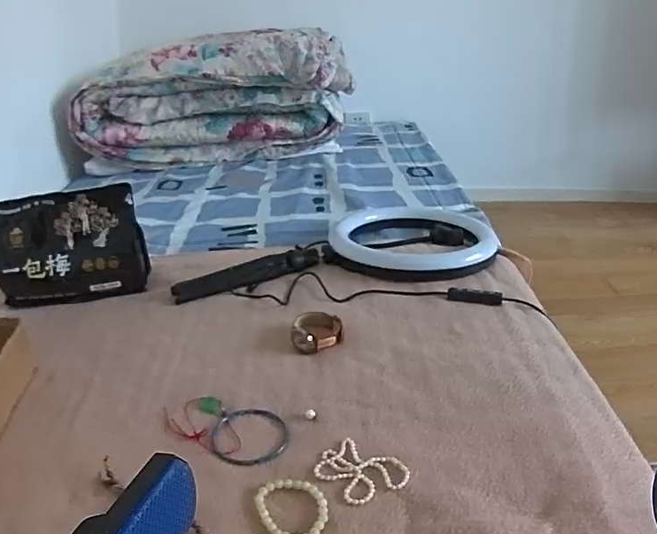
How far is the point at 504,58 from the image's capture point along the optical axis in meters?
1.700

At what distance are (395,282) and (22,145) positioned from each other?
97.5 cm

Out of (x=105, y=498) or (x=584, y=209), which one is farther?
(x=584, y=209)

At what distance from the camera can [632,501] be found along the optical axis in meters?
0.353

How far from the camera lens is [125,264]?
0.713m

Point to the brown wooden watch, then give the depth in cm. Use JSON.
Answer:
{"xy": [317, 330], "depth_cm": 61.5}

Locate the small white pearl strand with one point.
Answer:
(361, 472)

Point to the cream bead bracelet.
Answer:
[292, 512]

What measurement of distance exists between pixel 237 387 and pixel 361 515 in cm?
20.1

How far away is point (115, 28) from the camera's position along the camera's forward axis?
163.0cm

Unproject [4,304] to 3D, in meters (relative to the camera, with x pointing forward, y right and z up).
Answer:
(0.719, -0.494, -0.047)

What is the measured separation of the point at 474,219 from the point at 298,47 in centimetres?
67.7

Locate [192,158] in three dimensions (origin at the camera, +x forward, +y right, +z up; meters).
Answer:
(1.356, -0.353, 0.275)

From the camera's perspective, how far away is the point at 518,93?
5.736 ft

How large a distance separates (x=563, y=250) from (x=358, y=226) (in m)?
0.949

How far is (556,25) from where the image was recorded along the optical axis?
1637mm

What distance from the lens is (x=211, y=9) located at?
163.3 cm

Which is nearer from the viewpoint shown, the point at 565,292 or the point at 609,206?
the point at 565,292

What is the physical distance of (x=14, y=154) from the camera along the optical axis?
1.095 meters

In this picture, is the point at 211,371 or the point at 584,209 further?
the point at 584,209
